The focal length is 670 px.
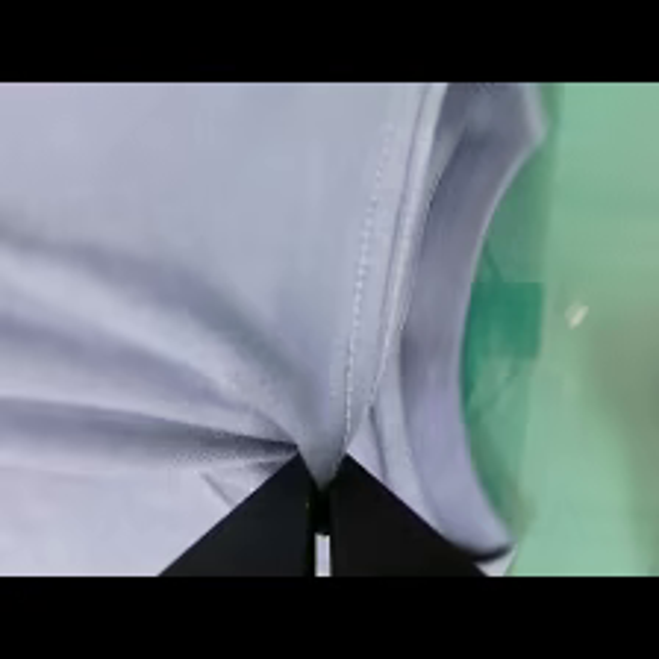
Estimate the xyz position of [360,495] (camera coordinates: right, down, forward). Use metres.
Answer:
(0.015, 0.026, 0.135)

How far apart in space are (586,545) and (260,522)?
19.8 cm

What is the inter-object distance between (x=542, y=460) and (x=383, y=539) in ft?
0.545

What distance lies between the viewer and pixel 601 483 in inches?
10.29

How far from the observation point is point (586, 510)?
0.870 feet

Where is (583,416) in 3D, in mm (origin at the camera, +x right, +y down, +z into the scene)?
(112, 19, 254)

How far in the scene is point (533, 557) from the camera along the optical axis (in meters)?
0.272

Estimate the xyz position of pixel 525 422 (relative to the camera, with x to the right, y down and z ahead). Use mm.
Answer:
(91, 21, 256)

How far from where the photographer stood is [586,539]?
269mm

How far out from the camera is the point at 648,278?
23.6cm

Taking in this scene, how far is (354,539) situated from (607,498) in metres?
0.183

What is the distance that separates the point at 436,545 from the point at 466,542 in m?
0.151

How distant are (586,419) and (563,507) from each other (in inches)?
1.48

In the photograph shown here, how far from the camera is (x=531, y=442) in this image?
259mm

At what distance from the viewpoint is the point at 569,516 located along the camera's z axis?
0.266 meters

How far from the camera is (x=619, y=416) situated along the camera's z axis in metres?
0.252

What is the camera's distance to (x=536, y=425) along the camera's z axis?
0.841 ft
